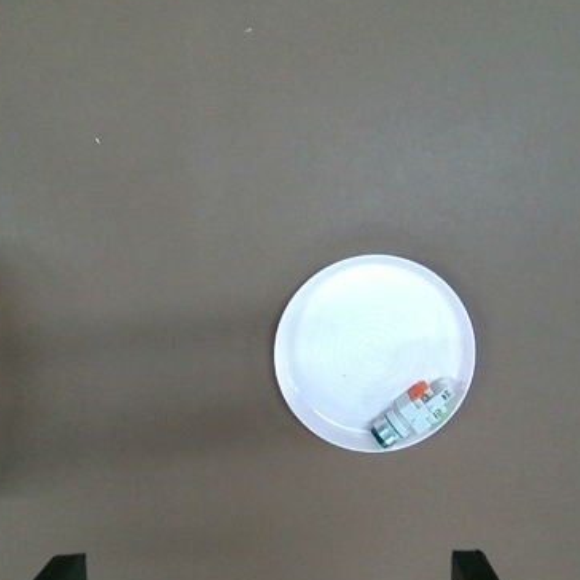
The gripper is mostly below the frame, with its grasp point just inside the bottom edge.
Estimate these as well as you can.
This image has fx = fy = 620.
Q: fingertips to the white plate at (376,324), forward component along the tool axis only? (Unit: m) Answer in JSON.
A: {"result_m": 0.418}
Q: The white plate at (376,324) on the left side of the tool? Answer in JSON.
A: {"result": false}
